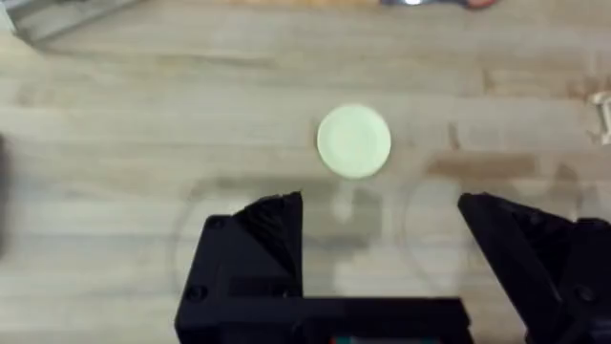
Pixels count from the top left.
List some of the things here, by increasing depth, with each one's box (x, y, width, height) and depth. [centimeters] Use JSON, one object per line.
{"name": "white round lid", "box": [317, 104, 74, 75], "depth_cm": 54.2}
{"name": "silver metal part", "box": [591, 92, 20, 53], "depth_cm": 57.0}

